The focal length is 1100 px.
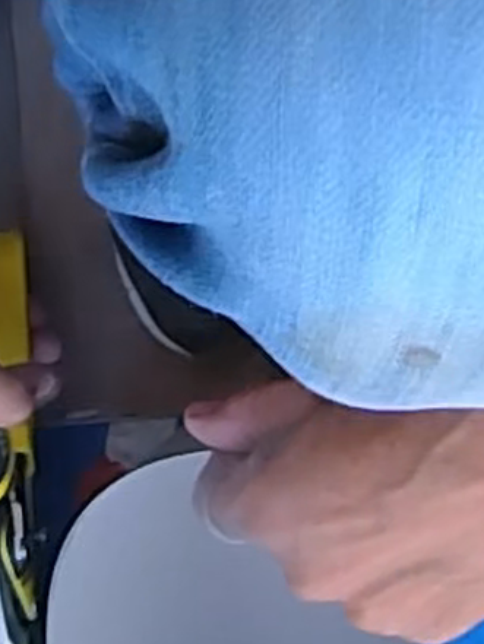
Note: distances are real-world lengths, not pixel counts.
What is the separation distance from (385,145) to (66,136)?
456 mm

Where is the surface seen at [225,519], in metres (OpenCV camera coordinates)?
(-0.004, 0.054, 0.298)

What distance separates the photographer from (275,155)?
0.520 ft

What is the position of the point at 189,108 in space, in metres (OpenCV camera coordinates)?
(-0.008, -0.033, 0.167)

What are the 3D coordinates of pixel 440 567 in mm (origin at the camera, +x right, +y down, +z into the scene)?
(49, 61, 272)

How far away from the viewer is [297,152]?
0.156 meters

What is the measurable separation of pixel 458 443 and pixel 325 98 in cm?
12.9

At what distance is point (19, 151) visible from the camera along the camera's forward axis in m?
0.587

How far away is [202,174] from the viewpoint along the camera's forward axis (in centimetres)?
17.0

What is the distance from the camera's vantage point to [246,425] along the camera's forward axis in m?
0.318

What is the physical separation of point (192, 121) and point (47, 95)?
17.40 inches

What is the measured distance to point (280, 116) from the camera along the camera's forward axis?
0.513 ft

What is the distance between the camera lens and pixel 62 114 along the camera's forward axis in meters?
0.589

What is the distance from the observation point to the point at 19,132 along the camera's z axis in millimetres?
588

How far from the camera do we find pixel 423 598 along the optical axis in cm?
27.8
